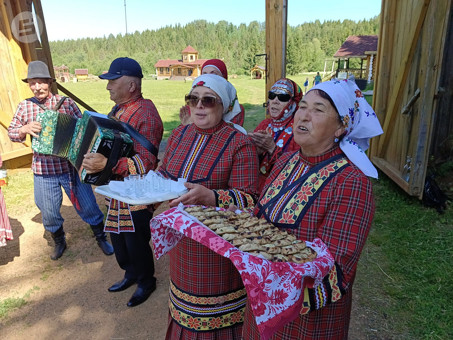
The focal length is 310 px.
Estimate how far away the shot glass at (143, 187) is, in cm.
196.6
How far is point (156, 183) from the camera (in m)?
1.972
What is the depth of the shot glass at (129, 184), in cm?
203.1
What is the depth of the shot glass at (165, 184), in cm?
194.6
